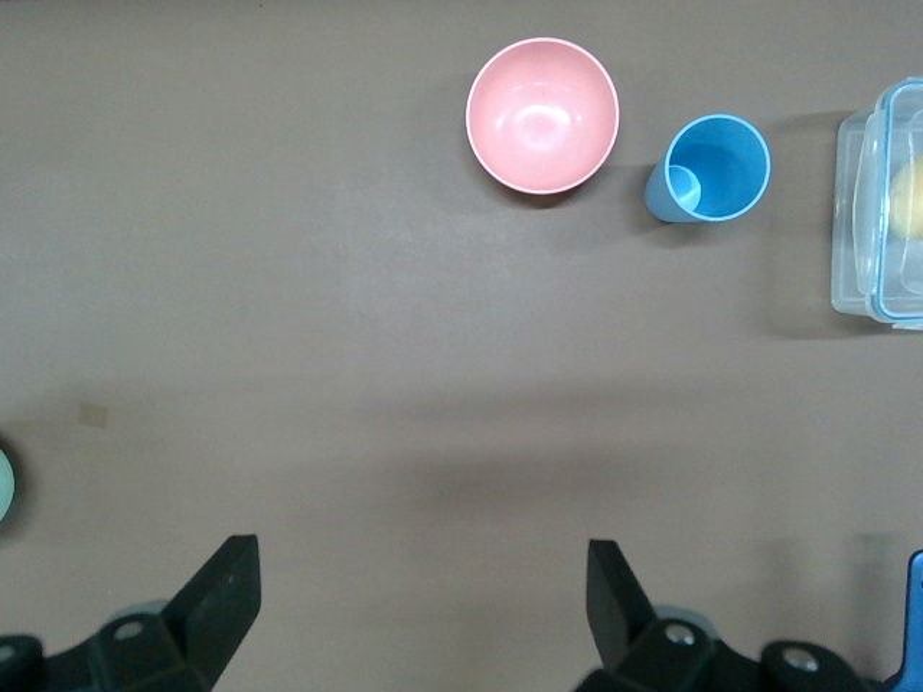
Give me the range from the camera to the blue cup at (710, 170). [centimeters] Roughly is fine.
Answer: 52cm
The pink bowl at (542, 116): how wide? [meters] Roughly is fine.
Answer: 0.14m
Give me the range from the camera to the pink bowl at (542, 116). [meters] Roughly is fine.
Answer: 0.53m
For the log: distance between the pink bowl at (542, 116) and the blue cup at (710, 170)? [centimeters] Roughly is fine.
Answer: 16cm
